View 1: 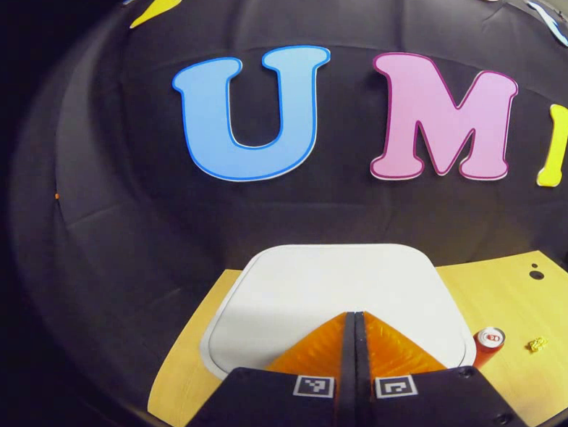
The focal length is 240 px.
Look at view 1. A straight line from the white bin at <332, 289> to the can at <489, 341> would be 30.7 centimeters long.
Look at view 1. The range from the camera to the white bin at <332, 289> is 20.9 centimeters.
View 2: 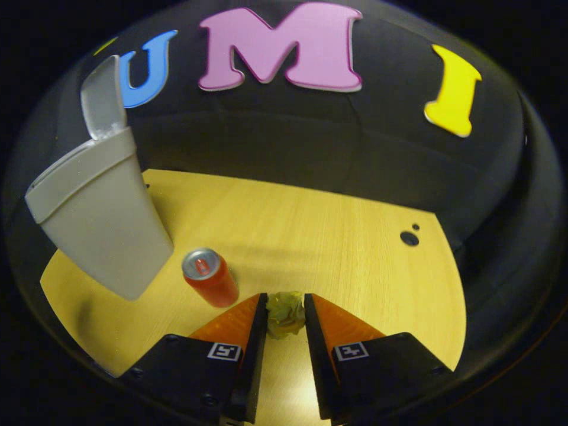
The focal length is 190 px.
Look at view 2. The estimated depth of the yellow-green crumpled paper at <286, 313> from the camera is 11.5 centimeters.
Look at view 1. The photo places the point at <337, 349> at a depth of 9.6 centimeters.
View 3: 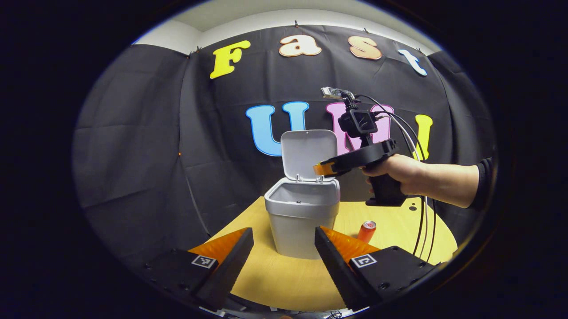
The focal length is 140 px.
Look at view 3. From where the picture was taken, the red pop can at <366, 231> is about 40.0 centimeters away.
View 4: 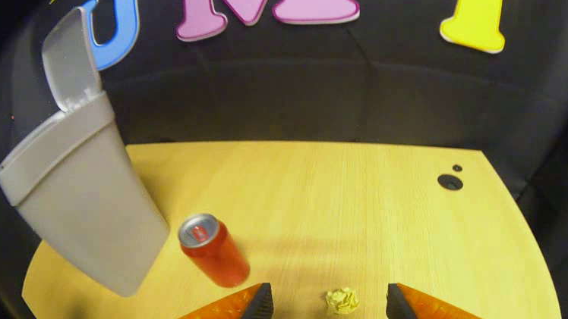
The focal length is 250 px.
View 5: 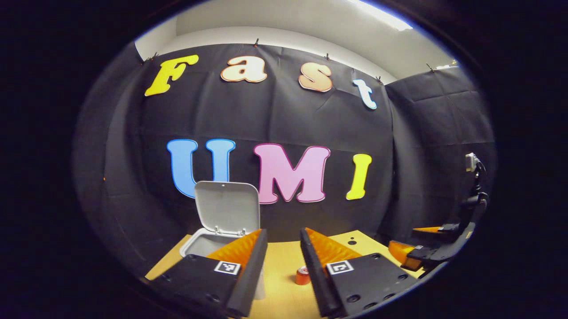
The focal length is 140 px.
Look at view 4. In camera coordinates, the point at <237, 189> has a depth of 50.3 centimeters.
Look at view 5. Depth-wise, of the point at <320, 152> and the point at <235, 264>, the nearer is the point at <235, 264>.
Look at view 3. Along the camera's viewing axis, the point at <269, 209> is 36.4 centimeters out.
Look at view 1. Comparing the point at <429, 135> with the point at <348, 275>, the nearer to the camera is the point at <348, 275>.
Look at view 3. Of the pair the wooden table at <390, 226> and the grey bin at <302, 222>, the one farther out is the wooden table.
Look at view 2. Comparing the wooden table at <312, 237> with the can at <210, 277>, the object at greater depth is the wooden table.
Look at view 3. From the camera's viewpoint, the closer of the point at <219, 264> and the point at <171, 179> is the point at <219, 264>.
